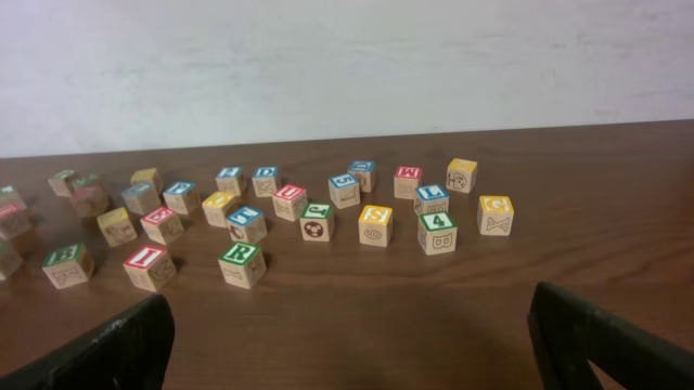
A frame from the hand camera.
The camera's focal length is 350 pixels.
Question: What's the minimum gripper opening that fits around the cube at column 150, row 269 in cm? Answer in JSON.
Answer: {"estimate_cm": 4}

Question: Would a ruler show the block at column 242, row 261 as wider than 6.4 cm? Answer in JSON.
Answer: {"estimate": false}

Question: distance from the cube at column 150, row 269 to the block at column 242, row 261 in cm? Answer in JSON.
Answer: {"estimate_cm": 9}

